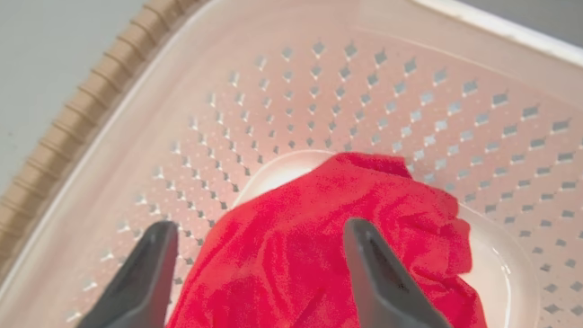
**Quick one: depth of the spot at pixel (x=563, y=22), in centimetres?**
30.7 centimetres

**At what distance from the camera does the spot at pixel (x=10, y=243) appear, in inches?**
5.2 inches

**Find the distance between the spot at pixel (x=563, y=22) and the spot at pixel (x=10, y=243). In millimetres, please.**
345 millimetres

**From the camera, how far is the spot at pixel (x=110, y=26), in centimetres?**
32.0 centimetres

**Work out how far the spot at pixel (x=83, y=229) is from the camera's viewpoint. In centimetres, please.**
16.4 centimetres

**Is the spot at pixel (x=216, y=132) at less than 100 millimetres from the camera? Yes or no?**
no

